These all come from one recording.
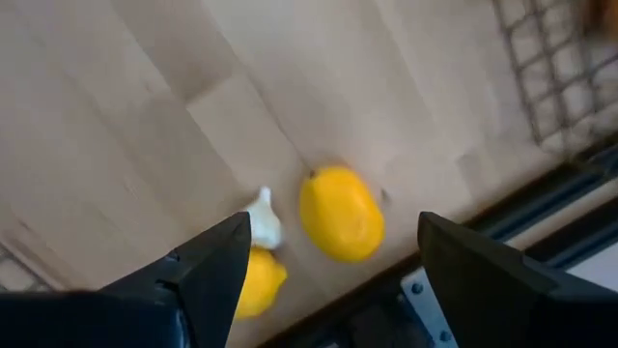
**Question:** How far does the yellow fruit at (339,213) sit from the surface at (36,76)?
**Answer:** 20.5cm

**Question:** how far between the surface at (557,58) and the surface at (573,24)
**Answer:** 2.2cm

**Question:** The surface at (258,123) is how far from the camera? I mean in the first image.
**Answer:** 20.9cm

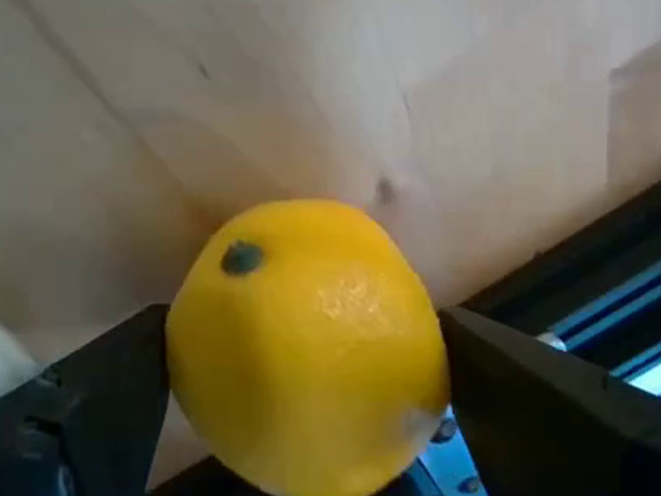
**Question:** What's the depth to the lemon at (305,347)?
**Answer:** 7.9cm

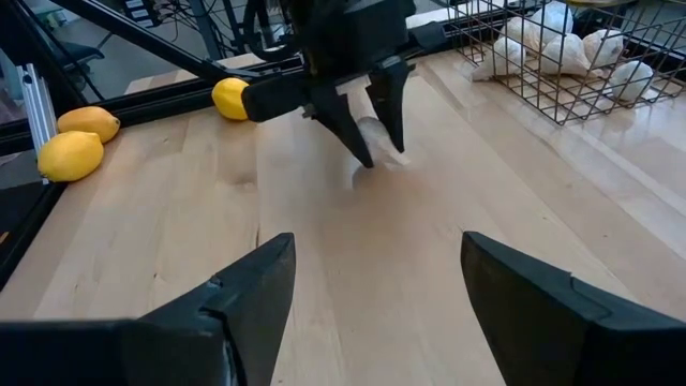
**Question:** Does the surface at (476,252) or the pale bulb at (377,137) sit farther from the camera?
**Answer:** the pale bulb at (377,137)

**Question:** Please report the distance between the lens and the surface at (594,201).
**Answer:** 27.5cm

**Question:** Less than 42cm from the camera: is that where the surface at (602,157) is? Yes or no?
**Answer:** yes

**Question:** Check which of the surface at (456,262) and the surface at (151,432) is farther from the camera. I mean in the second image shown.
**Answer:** the surface at (456,262)

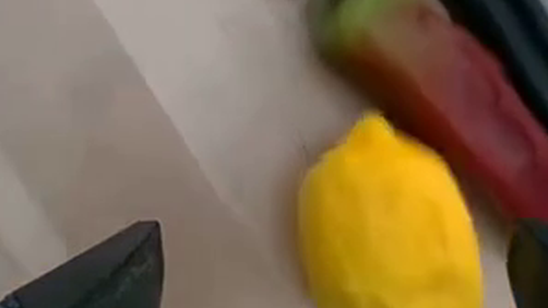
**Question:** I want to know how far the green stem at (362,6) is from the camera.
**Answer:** 16.9cm

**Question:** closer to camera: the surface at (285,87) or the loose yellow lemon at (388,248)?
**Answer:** the loose yellow lemon at (388,248)

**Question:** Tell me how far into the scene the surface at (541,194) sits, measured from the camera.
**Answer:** 17.5cm

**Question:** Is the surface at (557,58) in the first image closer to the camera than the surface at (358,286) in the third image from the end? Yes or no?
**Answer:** no

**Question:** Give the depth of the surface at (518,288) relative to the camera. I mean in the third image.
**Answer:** 7.6cm

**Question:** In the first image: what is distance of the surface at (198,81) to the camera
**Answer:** 20.0cm

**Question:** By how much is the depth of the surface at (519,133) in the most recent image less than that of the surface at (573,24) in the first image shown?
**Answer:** 3.4cm

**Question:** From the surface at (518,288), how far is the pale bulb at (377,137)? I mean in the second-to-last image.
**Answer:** 26.7cm

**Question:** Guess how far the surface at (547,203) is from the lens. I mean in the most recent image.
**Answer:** 17.6cm

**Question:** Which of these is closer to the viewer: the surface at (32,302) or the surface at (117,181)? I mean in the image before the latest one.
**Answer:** the surface at (32,302)

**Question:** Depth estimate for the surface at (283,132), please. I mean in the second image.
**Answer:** 8.9cm

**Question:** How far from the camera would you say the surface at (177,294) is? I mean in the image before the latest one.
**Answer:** 26.9cm

